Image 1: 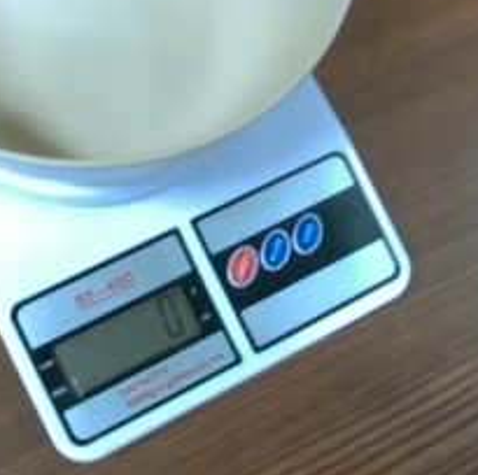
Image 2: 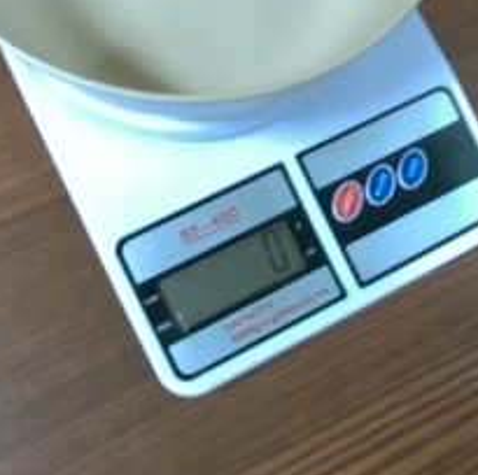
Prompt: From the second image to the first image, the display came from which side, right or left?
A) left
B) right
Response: B

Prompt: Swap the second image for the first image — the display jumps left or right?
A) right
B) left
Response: B

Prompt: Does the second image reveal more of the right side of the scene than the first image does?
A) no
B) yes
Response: A

